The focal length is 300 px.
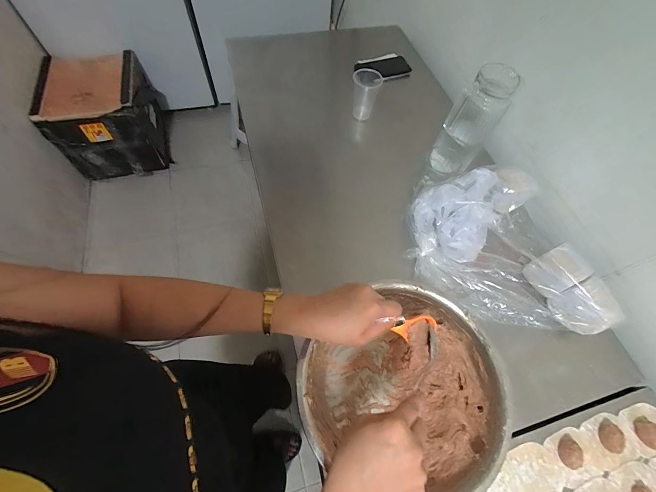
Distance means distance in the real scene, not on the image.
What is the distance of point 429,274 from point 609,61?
0.583 m

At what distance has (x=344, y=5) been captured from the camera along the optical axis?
1.433 meters

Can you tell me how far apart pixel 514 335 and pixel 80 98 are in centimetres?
189.9

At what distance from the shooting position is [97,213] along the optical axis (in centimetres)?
148.2

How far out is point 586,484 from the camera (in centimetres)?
47.0

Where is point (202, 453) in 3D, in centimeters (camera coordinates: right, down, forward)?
(-44.7, 73.8, 107.4)

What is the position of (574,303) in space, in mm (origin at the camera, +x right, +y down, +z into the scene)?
(438, 102, 537)

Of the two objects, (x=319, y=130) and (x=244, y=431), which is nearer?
(x=244, y=431)

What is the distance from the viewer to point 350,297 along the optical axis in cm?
34.2

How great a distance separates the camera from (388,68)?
3.040ft

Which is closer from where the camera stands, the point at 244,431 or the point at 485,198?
the point at 485,198

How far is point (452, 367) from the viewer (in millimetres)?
478

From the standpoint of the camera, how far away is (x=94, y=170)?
1536 mm

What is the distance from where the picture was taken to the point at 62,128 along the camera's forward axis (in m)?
1.358

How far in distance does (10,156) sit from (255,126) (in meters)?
1.050

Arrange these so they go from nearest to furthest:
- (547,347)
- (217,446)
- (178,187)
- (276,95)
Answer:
(547,347) → (217,446) → (276,95) → (178,187)

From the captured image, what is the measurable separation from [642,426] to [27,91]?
2128mm

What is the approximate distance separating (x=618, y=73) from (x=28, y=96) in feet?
6.419

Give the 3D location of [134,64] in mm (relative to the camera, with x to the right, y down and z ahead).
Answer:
(-1004, -940, 1565)

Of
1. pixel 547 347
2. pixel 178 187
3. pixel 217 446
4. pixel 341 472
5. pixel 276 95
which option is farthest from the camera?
pixel 178 187

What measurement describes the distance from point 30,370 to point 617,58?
98.4 centimetres

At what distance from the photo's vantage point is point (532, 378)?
549mm

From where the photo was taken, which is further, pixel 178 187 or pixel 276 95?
pixel 178 187
